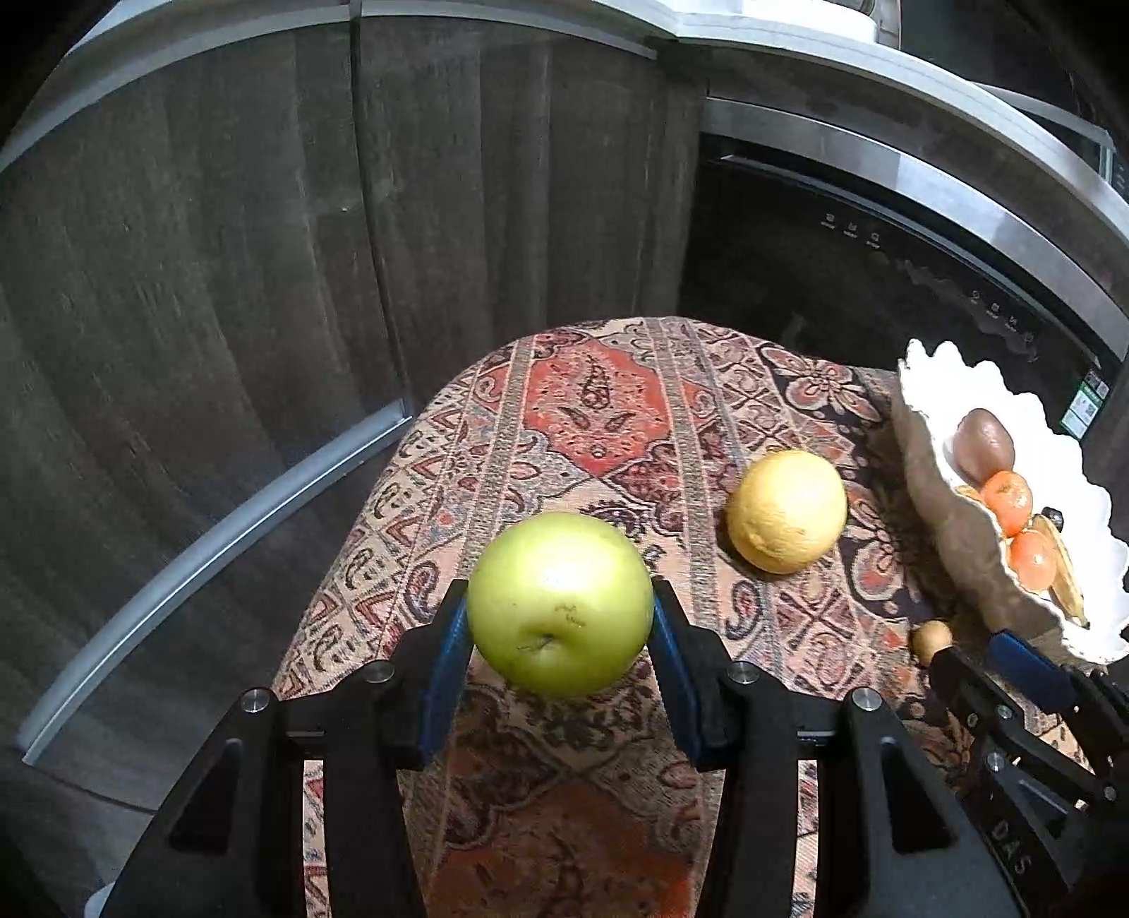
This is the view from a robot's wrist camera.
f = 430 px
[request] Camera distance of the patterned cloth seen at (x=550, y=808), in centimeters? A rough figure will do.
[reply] Looks like 12 centimeters.
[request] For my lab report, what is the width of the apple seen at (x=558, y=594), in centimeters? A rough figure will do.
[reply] It measures about 4 centimeters.
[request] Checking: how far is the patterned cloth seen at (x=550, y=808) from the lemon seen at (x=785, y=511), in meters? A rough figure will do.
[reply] roughly 0.14 meters
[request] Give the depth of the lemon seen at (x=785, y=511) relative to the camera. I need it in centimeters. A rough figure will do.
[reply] Roughly 16 centimeters.
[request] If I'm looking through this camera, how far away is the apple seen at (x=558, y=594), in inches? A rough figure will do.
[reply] Around 4 inches.
